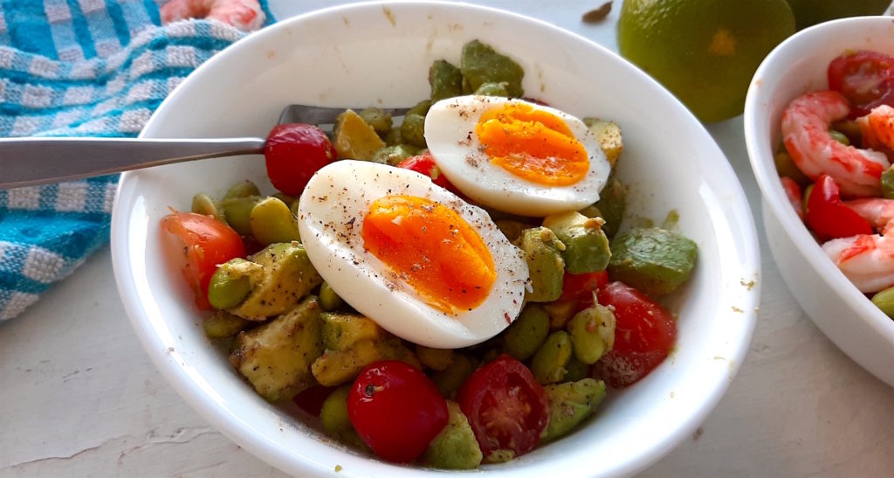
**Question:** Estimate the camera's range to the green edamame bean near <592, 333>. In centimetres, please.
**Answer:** Approximately 21.1 cm

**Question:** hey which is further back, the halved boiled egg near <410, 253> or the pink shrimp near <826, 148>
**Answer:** The pink shrimp

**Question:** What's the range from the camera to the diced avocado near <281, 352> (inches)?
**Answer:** Approximately 8.1 in

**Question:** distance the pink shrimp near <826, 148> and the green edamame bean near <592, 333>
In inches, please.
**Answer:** Approximately 3.6 in

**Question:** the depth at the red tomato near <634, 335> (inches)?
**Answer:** Approximately 8.6 in

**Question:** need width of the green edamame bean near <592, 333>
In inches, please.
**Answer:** Approximately 0.4 in

